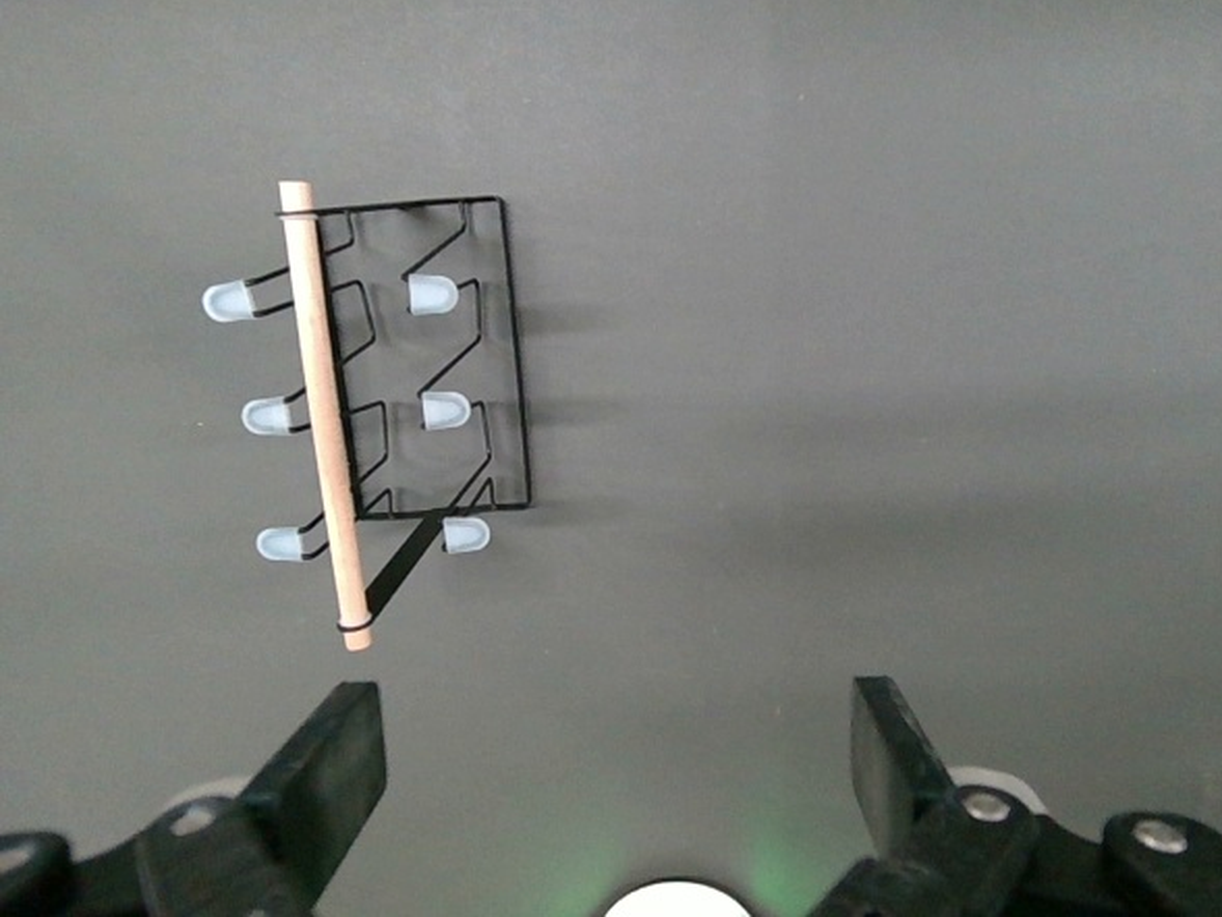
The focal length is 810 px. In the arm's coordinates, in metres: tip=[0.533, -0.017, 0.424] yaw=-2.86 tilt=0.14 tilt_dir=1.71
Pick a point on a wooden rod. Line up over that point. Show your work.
Wooden rod: pixel (297, 196)
Spot straight below the gripper: (667, 378)
Offset right in the picture ≈ -0.171 m
Offset up in the picture ≈ 0.121 m
Picture right, in the arm's axes = (cos(yaw), sin(yaw)) = (cos(-2.86), sin(-2.86)) = (-0.961, -0.278)
Picture up, in the arm's axes = (-sin(yaw), cos(yaw)) = (0.278, -0.961)
Move = offset right × picture right + offset up × picture up = -0.171 × (-0.961, -0.278) + 0.121 × (0.278, -0.961) = (0.198, -0.069) m
New position = tip + move = (0.533, -0.017) + (0.198, -0.069) = (0.731, -0.086) m
Distance to move = √(0.198² + (-0.069)²) = 0.210 m
Lined up before the move (within 0.02 m)? 0.210 ≥ 0.02, so no
